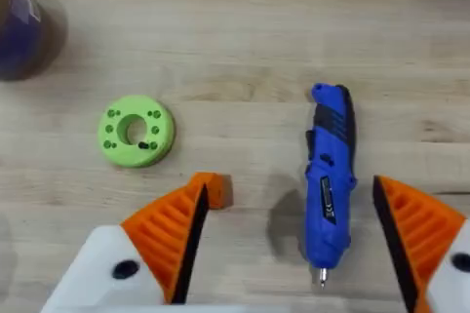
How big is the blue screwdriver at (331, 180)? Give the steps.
Actual size ≈ 19.8 cm
Endpoints: (331, 85), (331, 268)
Apparent size = 268 - 85 = 183 px
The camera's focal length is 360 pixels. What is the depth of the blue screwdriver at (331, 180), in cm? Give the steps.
Depth = focal length * actual size / apparent size = 360 * 19.8 / 183 = 39.0 cm
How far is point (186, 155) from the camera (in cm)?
43.5
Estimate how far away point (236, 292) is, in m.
0.409
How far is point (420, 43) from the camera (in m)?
0.431
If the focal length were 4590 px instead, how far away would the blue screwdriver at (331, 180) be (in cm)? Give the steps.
Depth = focal length * actual size / apparent size = 4590 * 19.8 / 183 = 496.6 cm
